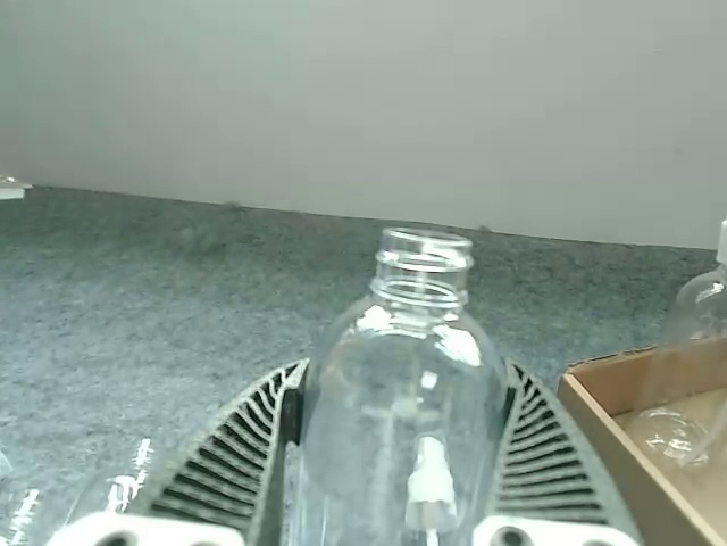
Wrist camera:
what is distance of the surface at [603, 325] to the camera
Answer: 35.2 centimetres
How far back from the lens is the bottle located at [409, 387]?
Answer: 12.4 centimetres
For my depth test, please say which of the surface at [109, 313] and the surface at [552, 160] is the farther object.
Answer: the surface at [552, 160]
